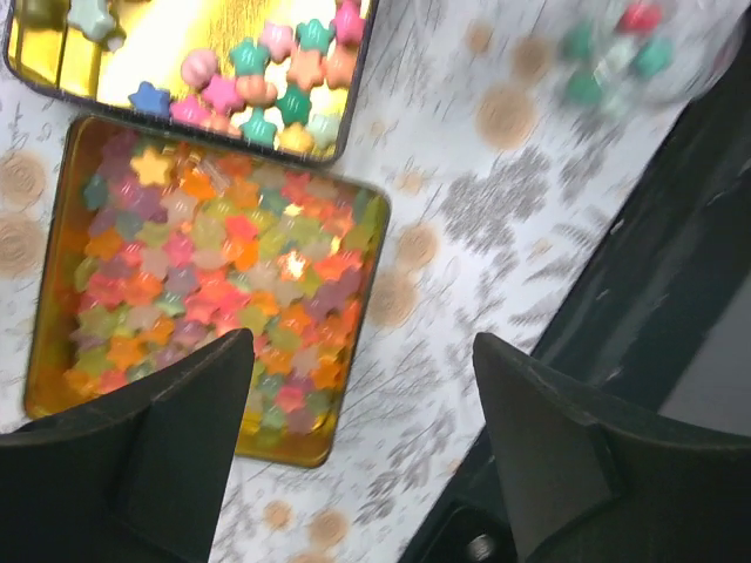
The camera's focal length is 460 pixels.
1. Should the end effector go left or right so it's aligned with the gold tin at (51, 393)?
left
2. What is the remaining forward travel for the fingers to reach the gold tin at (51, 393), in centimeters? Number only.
3.9
